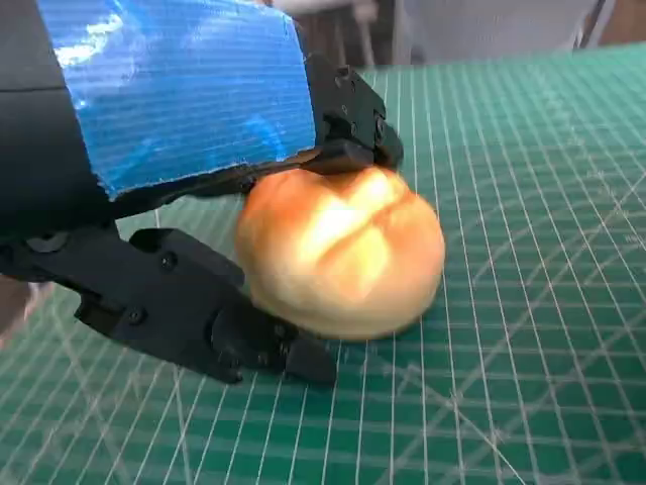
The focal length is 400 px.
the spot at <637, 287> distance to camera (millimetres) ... 135
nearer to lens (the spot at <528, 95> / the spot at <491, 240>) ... spot at <491, 240>
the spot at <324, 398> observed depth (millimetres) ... 124
